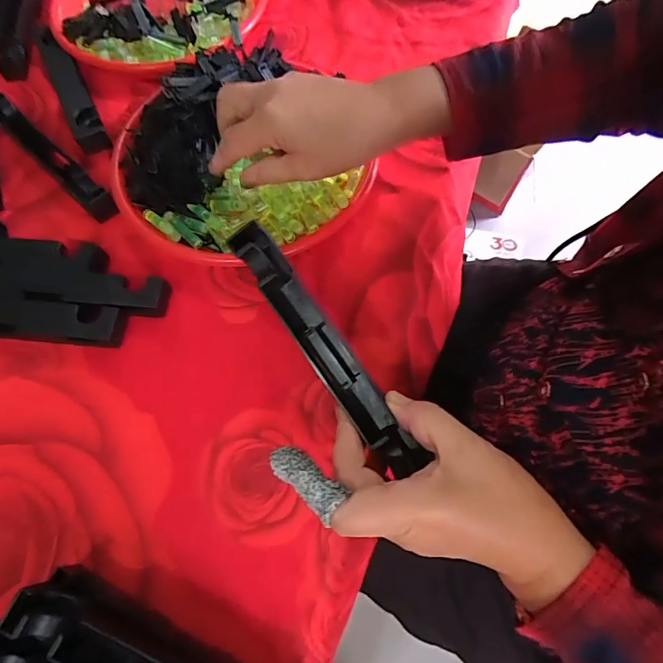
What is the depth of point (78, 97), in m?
0.478
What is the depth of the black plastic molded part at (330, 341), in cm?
29.1
